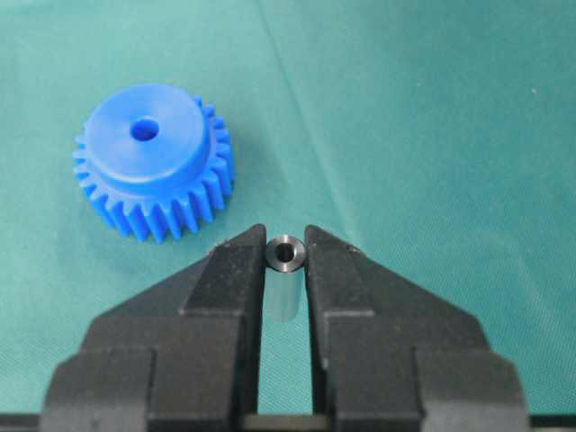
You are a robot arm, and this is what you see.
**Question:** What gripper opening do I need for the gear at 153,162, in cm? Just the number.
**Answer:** 7.8

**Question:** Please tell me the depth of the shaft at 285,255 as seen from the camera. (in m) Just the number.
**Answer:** 0.145

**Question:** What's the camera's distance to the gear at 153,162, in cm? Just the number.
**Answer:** 27.2

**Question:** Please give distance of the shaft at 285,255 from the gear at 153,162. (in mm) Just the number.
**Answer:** 145

